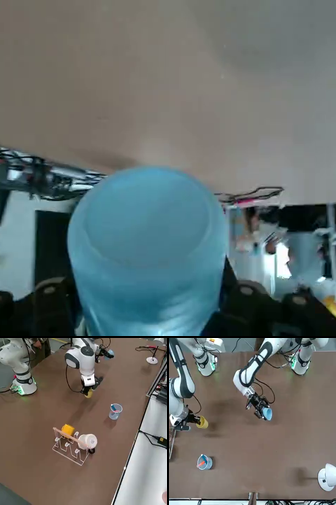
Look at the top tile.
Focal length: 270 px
how much up/down does the arm need to go, in the tool frame, to face the small pale-blue plastic cup near (x=149, y=238) straight on
[m] A rough figure will do. Just the number. Positive means down.
-0.04
